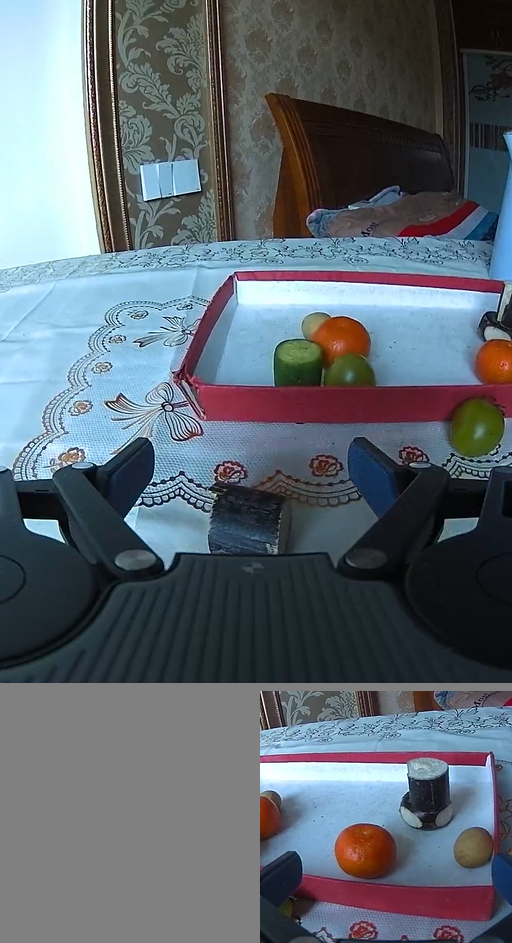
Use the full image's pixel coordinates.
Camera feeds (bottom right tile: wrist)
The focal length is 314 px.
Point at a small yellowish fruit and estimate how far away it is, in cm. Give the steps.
Position in the image: (473, 847)
Edges: (453, 847), (493, 847)
Size in the image = 493 - 453 = 40 px
Real size ≈ 2.9 cm
Depth = focal length · real size / size in the image = 314 · 2.9 / 40 = 22.8 cm
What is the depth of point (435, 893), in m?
0.17
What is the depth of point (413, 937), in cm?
17.3
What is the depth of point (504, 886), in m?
0.11
